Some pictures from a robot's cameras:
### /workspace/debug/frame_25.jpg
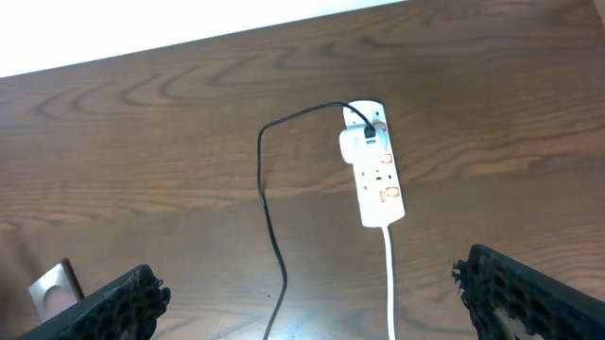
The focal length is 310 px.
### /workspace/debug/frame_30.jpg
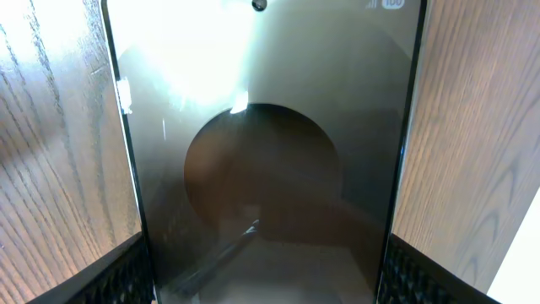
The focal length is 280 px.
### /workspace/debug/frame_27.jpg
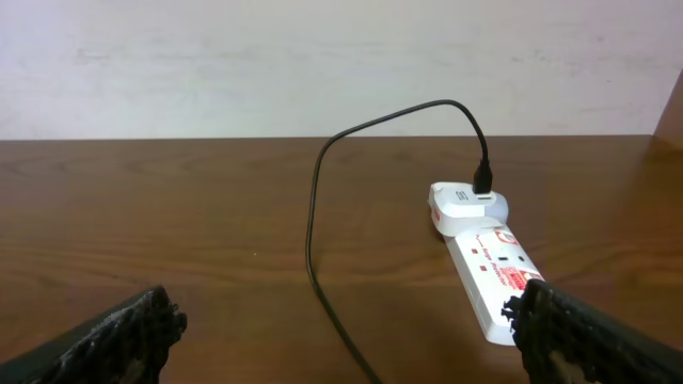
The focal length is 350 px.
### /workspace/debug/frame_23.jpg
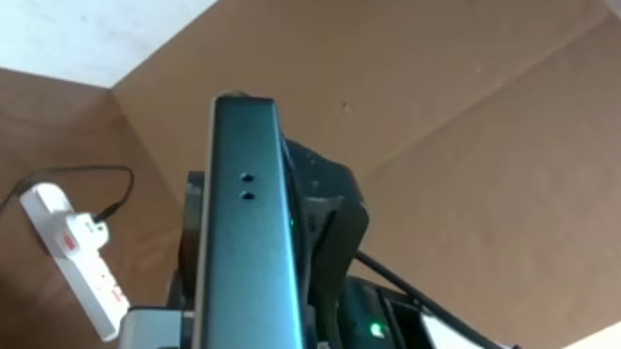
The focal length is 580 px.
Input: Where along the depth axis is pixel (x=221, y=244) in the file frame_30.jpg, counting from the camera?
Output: Around 8.7cm
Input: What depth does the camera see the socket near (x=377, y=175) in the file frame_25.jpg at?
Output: Around 47.7cm
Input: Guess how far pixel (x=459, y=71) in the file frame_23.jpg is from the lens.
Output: Around 96.5cm
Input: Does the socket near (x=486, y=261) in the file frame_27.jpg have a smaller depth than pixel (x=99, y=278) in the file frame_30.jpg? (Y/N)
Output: N
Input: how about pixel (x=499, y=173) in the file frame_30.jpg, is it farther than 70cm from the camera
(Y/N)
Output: N
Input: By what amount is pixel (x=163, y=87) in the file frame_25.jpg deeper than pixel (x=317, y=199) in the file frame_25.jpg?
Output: Around 10.7cm
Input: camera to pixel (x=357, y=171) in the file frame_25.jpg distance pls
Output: Around 48.8cm
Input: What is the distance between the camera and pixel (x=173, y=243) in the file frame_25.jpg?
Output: Around 52.7cm
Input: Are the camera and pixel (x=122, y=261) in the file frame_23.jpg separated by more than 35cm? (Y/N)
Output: Y
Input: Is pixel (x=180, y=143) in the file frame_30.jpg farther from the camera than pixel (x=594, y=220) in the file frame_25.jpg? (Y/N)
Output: N
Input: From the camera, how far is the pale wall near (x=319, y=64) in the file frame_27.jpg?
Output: Around 55.5cm
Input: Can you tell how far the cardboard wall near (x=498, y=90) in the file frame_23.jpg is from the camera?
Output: Around 95.5cm
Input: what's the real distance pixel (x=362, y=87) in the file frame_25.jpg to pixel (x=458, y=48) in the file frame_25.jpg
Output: Around 18.2cm
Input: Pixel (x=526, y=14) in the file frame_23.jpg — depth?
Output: Around 94.1cm
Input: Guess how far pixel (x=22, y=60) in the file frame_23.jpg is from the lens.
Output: Around 80.5cm
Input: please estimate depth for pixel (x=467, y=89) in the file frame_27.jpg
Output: Around 57.5cm
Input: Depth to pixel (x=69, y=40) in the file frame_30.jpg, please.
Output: Around 15.9cm
